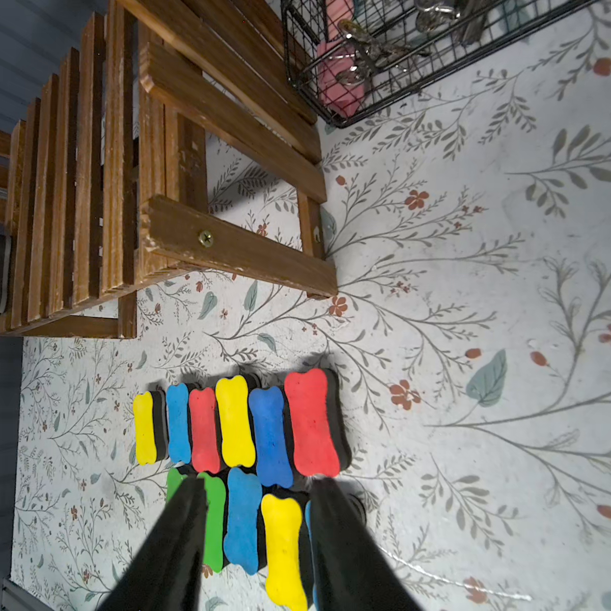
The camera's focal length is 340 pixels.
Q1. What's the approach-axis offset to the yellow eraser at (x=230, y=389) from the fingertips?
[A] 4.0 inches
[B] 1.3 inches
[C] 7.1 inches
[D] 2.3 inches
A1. [C] 7.1 inches

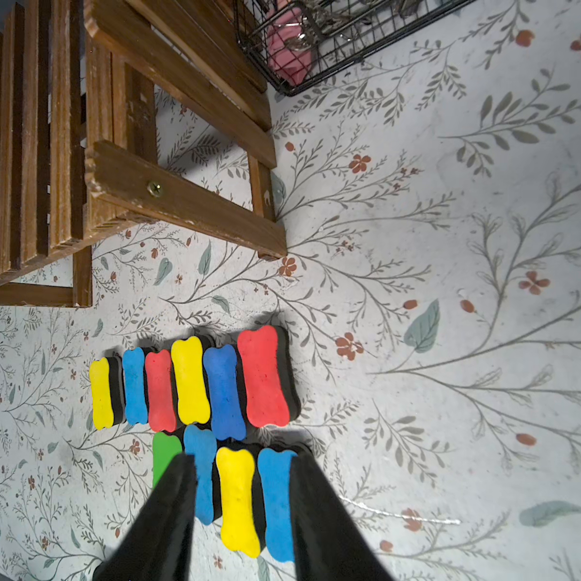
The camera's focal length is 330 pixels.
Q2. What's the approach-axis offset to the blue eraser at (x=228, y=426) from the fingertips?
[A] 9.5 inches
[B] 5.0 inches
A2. [B] 5.0 inches

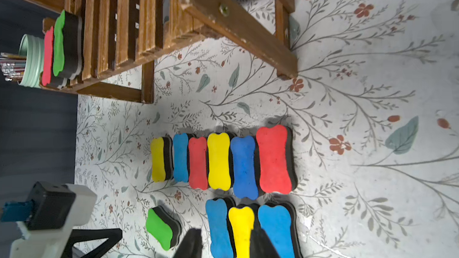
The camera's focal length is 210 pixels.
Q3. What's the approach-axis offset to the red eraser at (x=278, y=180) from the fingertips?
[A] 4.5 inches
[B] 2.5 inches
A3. [A] 4.5 inches

